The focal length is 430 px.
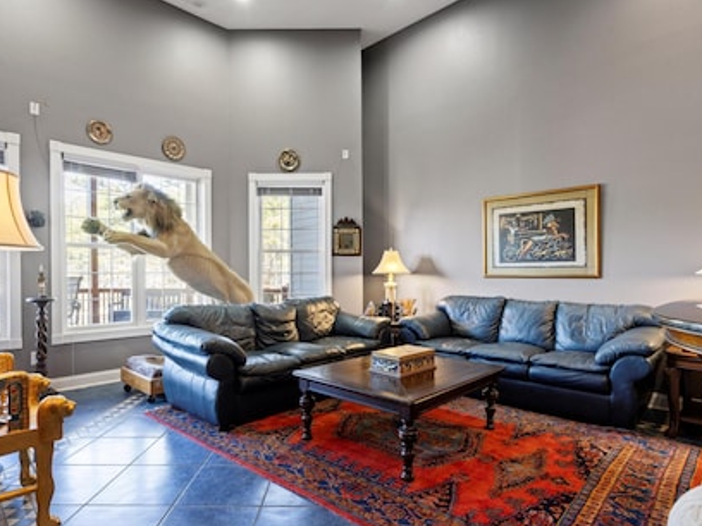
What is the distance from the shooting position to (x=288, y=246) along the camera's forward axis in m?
5.86

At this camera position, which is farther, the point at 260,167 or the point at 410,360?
the point at 260,167

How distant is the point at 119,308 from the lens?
15.7 feet

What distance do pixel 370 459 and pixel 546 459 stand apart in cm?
106

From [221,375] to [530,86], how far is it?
4284 millimetres

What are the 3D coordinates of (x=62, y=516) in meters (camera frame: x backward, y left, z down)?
(-1.96, 1.37, 1.21)

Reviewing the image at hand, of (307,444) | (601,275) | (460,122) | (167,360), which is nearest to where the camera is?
(307,444)

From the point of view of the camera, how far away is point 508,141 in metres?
4.93

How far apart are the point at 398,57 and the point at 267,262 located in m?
3.31

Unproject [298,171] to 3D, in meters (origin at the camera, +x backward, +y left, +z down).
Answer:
(-5.81, 0.71, -1.21)

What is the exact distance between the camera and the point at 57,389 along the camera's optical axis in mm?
4094

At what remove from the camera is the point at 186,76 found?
17.7ft

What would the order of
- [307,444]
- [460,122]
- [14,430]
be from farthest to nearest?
[460,122] → [307,444] → [14,430]

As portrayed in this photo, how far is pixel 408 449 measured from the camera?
232 cm

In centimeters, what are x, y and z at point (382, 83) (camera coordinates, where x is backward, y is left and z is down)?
(-621, -44, -251)

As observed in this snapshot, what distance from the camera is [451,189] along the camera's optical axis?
542 centimetres

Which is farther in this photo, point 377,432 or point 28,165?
point 28,165

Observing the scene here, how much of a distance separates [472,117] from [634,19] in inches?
66.2

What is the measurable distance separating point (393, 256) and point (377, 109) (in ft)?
7.35

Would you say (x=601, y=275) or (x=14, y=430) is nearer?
(x=14, y=430)

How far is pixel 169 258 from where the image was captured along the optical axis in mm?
3813

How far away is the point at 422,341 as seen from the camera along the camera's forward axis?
444 centimetres

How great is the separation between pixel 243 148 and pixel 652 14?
4.51m
